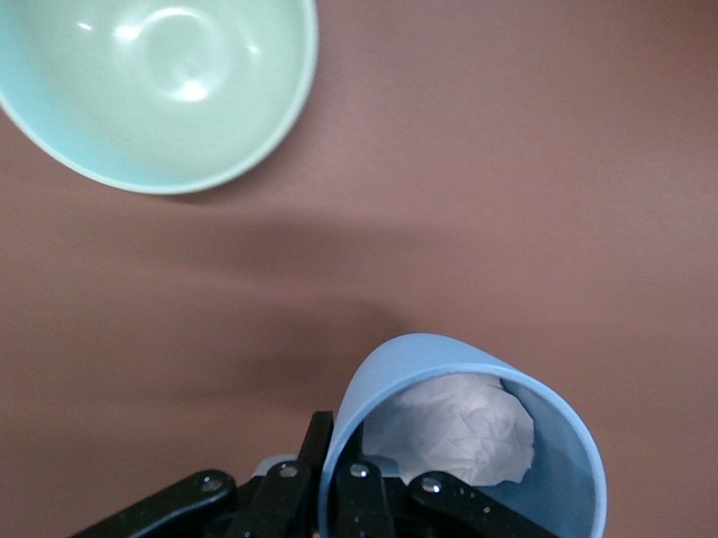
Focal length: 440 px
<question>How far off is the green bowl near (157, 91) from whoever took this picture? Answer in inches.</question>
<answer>8.6</answer>
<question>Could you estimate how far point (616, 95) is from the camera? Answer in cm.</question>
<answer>26.8</answer>
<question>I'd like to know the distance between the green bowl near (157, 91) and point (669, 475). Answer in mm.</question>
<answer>443</answer>
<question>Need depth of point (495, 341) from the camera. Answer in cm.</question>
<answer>29.1</answer>
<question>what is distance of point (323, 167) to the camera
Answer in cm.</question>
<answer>25.1</answer>
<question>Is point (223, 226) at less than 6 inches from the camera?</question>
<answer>No.</answer>
